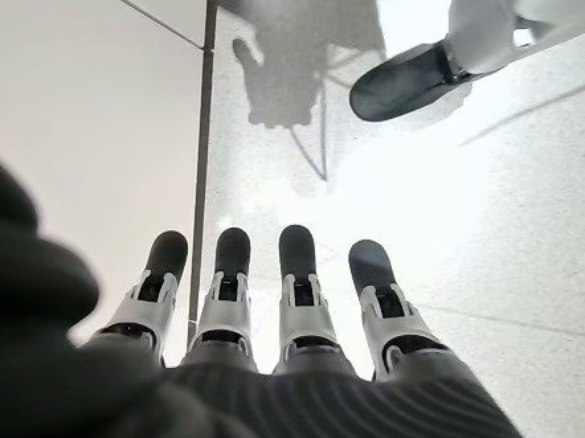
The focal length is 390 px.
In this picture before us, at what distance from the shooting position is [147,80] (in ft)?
1.087

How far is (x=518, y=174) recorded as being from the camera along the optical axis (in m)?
0.501

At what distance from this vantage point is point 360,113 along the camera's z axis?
1.607 feet

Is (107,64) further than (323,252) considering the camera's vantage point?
No

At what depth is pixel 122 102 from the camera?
0.984ft

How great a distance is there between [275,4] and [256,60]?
0.063 metres

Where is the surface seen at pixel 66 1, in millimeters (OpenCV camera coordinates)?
(-138, -133, 233)

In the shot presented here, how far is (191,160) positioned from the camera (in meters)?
0.439

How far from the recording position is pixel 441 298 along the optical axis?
0.527m

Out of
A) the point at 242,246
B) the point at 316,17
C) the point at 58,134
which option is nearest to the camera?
the point at 242,246

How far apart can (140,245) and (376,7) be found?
0.369 meters

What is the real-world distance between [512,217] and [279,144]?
0.940 ft

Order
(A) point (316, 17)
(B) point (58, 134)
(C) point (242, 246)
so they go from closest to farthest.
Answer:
(C) point (242, 246) < (B) point (58, 134) < (A) point (316, 17)

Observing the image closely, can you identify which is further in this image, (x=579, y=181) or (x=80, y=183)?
(x=579, y=181)

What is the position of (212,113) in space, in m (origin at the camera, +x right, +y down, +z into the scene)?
(-0.102, -0.135, 0.501)

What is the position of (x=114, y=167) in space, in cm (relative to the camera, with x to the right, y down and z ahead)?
(-14.2, -4.2, 30.1)

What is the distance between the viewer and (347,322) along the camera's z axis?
1.756 feet

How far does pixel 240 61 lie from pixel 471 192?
317 mm

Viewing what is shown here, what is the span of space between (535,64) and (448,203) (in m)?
0.169

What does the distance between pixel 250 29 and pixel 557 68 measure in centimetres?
33.8

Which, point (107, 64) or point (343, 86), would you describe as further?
point (343, 86)

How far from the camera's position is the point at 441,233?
1.690 ft

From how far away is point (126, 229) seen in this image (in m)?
0.329
